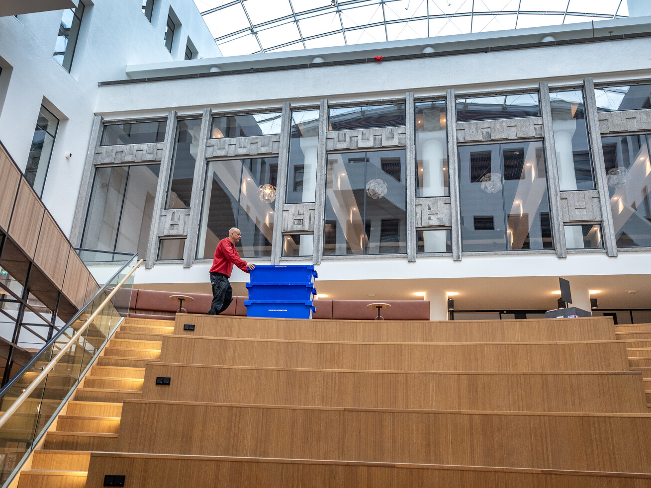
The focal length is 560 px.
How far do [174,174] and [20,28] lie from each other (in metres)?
4.11

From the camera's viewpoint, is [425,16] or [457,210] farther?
[425,16]

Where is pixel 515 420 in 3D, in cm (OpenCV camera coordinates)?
(156, 145, 457)

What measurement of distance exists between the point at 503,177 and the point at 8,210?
906 centimetres

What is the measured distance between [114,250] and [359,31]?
13721mm

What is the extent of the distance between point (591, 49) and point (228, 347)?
10.4m

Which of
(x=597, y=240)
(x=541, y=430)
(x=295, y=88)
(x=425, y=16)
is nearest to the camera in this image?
(x=541, y=430)

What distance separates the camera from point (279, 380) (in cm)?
535

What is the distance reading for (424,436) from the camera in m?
4.63

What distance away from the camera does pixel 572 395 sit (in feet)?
16.0

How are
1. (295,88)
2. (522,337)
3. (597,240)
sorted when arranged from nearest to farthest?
(522,337), (597,240), (295,88)

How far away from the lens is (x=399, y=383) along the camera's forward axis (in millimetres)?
5241

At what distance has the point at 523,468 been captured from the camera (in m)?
4.14

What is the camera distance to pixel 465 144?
11959 millimetres

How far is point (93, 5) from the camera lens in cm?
1343

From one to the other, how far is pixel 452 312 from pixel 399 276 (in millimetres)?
2114

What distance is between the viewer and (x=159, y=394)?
5.31 meters

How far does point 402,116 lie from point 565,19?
12.3m

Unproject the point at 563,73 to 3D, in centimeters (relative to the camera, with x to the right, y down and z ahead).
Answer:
(505, -361, 1187)

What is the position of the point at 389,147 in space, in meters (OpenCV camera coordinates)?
(1.39, -2.11, 12.26)

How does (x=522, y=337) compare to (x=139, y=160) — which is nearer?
(x=522, y=337)

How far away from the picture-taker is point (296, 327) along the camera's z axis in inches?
253

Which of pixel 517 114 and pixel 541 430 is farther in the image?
pixel 517 114
